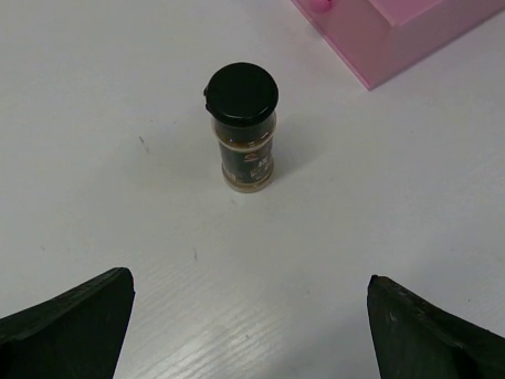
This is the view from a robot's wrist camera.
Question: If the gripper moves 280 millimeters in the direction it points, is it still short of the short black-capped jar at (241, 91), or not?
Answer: nope

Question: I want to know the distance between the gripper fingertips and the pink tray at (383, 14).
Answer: about 235 millimeters

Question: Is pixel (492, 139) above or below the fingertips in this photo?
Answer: above

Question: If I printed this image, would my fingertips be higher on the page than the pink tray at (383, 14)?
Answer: nope

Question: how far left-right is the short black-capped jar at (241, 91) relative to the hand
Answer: 8 millimeters left

